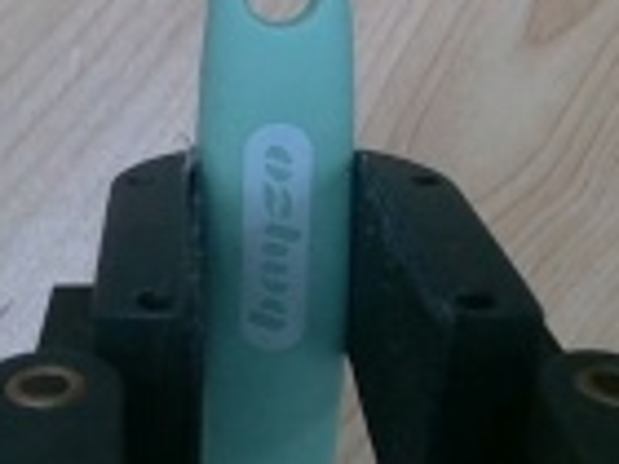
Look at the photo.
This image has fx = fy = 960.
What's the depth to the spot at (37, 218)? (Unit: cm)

It's roughly 17.5 centimetres from the lens.

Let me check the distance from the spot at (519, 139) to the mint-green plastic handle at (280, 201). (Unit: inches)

Approximately 3.7 inches.

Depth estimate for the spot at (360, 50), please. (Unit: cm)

Estimated at 19.0 centimetres.

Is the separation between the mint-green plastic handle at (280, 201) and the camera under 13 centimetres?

yes

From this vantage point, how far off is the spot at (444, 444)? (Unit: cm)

8.3 centimetres from the camera.

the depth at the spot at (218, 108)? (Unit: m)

Close to 0.103 metres.

